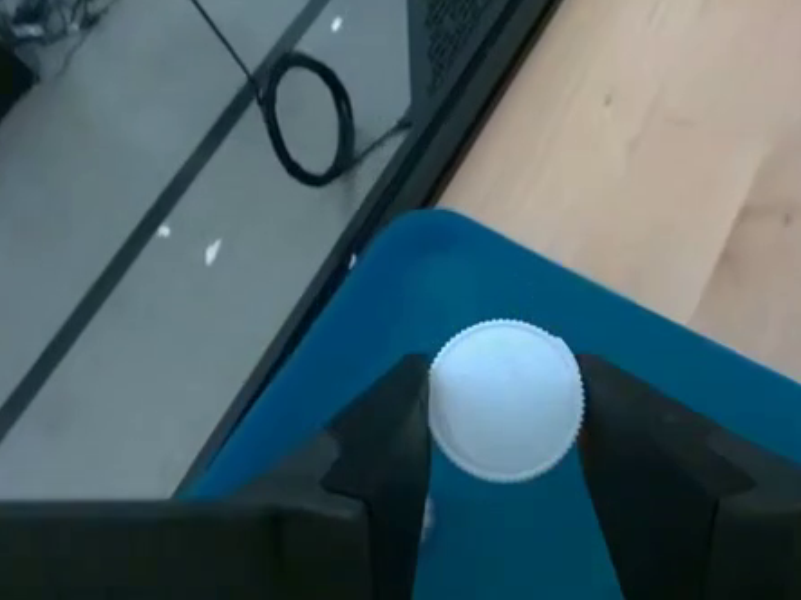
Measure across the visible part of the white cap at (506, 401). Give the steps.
Physical span ≈ 2.5 cm
Endpoints: (506, 320), (506, 481)
Apparent span = 481 - 320 = 161 px
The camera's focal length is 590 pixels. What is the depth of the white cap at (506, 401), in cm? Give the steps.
Depth = focal length · physical span / apparent span = 590 · 2.5 / 161 = 9.2 cm
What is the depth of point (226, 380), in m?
1.20
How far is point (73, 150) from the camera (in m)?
1.63
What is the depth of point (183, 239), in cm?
138.4
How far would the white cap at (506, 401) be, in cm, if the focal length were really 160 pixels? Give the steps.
Depth = focal length · physical span / apparent span = 160 · 2.5 / 161 = 2.5 cm
